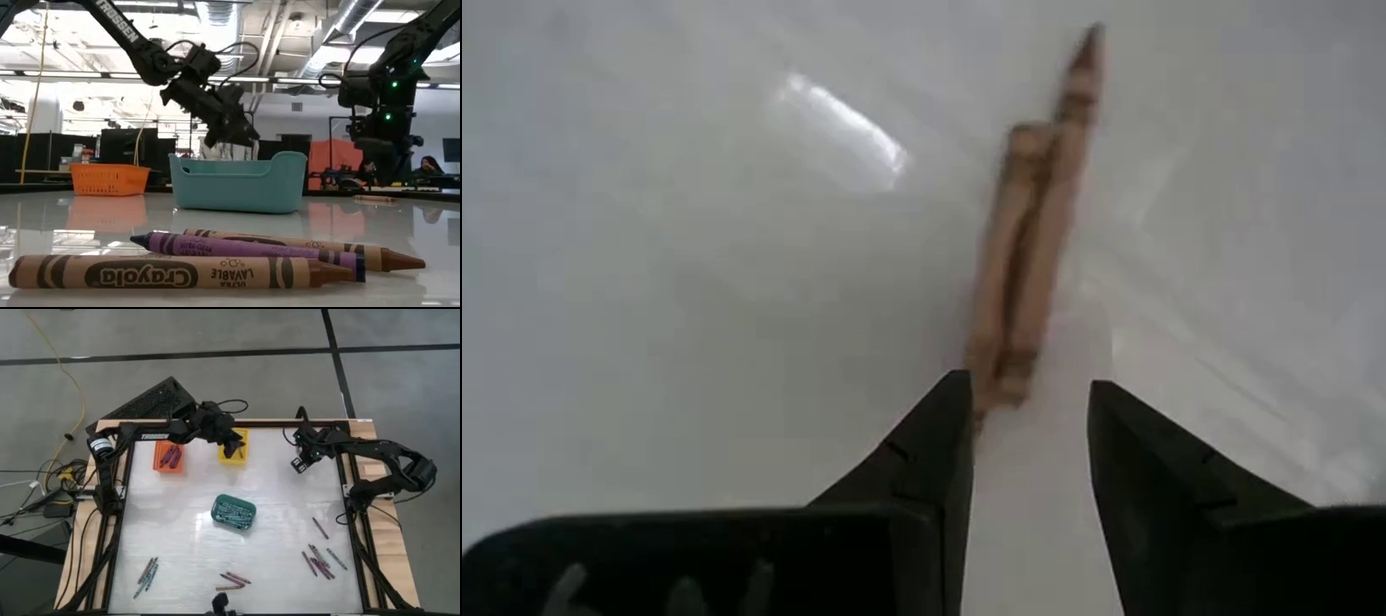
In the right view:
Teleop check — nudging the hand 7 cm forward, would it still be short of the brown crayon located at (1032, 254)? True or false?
False
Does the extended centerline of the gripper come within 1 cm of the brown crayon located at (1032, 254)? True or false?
False
